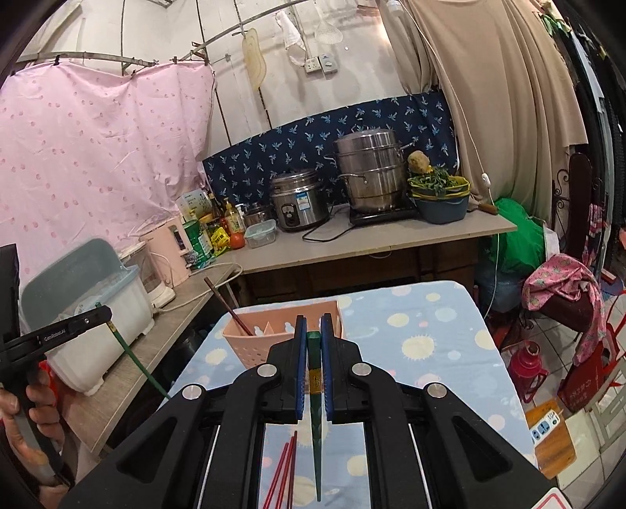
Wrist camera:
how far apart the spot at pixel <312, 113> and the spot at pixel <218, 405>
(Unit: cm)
Approx. 142.2 centimeters
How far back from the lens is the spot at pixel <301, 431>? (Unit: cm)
Approx. 30.7 centimeters
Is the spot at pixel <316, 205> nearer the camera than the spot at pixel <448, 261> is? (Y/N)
N
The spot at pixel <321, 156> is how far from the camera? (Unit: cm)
Approx. 118.6 centimeters
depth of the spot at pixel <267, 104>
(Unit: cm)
Approx. 117.6 centimeters
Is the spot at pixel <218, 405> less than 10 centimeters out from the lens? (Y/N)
Y
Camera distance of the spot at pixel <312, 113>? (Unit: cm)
Approx. 117.6 centimeters
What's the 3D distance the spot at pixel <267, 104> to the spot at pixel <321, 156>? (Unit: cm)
Approx. 48.0 centimeters
